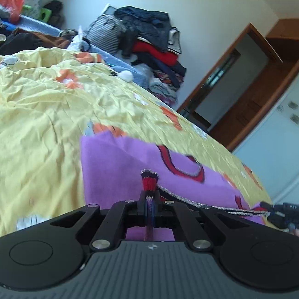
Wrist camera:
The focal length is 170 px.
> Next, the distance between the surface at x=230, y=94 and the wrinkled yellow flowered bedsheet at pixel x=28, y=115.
approx. 4.30 m
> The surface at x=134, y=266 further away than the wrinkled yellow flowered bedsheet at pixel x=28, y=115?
no
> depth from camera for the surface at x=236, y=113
approx. 2.47 m
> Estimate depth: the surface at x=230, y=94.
approx. 3.70 m
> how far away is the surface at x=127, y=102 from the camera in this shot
approx. 0.48 m
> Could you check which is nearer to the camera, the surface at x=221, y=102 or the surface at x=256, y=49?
the surface at x=256, y=49
